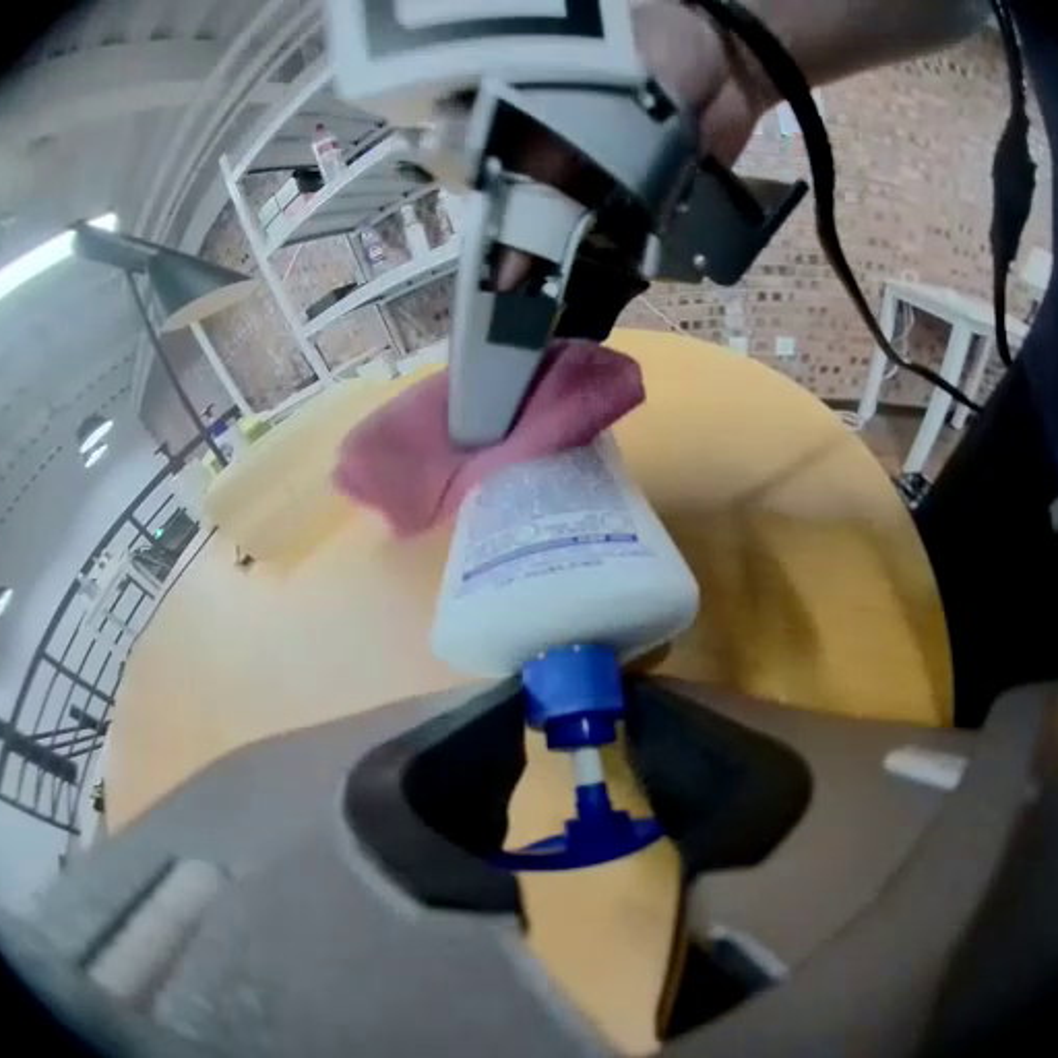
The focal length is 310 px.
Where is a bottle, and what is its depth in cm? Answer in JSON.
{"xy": [563, 556], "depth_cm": 10.6}
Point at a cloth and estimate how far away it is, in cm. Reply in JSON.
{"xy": [403, 468], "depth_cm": 12.8}
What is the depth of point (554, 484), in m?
0.129
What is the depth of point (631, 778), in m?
0.092
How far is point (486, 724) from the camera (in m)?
0.079
